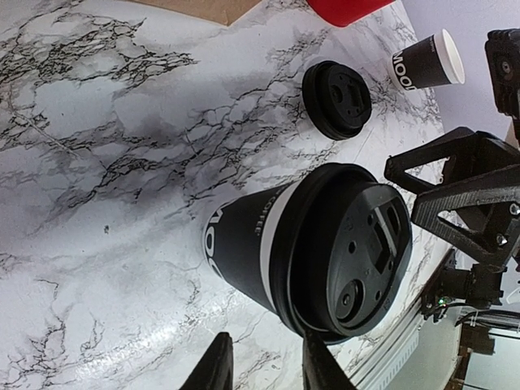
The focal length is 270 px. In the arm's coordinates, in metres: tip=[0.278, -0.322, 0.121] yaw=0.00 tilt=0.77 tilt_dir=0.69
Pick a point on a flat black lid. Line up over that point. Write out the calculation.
Flat black lid: at (337, 99)
Spot straight below the gripper: (174, 280)
Offset right in the image: about 0.157 m
Offset up in the image: about 0.159 m
Image right, in the arm's axes = (cos(yaw), sin(yaw)) = (cos(0.00), sin(0.00)) = (1.000, 0.000)
Image up, in the arm's axes = (-sin(yaw), cos(yaw)) = (0.000, 1.000)
Move = offset right * image right + offset up * image up = 0.157 * (1.000, 0.000) + 0.159 * (0.000, 1.000) = (0.157, 0.159) m
Target = tip + move = (0.278, -0.322) + (0.157, 0.159) = (0.435, -0.163) m
Length of the move = sqrt(0.157^2 + 0.159^2) = 0.223 m
Lined up to begin with (within 0.02 m)? 0.223 >= 0.02, so no
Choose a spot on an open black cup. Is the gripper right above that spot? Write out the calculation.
Open black cup: at (426, 61)
Spot straight below the gripper: (174, 280)
Offset right in the image: about 0.316 m
Offset up in the image: about 0.254 m
Image right, in the arm's axes = (cos(yaw), sin(yaw)) = (cos(0.00), sin(0.00)) = (1.000, 0.000)
Image up, in the arm's axes = (-sin(yaw), cos(yaw)) = (0.000, 1.000)
Move = offset right * image right + offset up * image up = 0.316 * (1.000, 0.000) + 0.254 * (0.000, 1.000) = (0.316, 0.254) m
Target = tip + move = (0.278, -0.322) + (0.316, 0.254) = (0.594, -0.068) m
Length of the move = sqrt(0.316^2 + 0.254^2) = 0.405 m
Lined up (within 0.02 m)? 0.405 >= 0.02, so no
